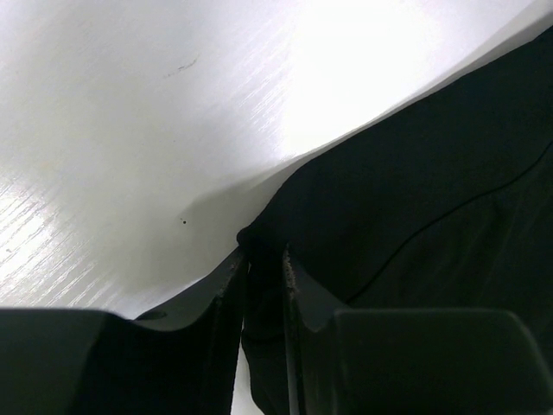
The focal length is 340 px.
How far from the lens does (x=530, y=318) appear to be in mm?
231

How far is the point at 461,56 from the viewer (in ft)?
0.557

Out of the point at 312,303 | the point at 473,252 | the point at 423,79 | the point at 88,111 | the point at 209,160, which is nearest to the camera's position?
the point at 312,303

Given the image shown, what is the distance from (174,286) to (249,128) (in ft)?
0.236

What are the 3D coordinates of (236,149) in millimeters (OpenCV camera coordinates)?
(-16, -24, 135)

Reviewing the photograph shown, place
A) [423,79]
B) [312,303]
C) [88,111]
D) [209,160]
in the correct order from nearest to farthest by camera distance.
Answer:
[312,303]
[88,111]
[209,160]
[423,79]

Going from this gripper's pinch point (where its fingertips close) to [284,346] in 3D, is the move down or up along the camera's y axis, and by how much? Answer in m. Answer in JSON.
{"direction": "down", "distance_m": 0.047}

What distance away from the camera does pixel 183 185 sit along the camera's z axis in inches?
5.13

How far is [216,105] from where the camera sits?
4.98 inches

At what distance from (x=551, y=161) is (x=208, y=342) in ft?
0.725

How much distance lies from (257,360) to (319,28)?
0.148 meters

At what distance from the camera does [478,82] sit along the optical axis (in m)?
0.172

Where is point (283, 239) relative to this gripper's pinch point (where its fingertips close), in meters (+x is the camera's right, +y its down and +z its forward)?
(0.009, -0.004, -0.001)

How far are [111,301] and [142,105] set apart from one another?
0.247 ft

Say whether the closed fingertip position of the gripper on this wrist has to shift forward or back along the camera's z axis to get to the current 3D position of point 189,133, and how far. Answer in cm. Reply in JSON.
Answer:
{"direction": "back", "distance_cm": 2.4}

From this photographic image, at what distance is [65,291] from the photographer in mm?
123

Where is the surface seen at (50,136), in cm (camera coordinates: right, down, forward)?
(-7.2, -2.4, 10.8)

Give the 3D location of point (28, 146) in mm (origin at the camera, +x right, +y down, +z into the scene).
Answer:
(-78, -20, 106)

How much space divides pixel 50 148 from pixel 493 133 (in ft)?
0.666

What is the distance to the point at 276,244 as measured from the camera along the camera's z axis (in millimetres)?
148

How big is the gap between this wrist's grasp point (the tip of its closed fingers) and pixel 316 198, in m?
0.032

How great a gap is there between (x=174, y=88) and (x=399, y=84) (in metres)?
0.103

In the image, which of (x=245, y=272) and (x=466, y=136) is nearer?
(x=245, y=272)

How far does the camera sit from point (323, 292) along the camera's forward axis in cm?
9.1

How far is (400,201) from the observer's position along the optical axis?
169 millimetres

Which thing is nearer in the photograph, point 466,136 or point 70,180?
point 70,180
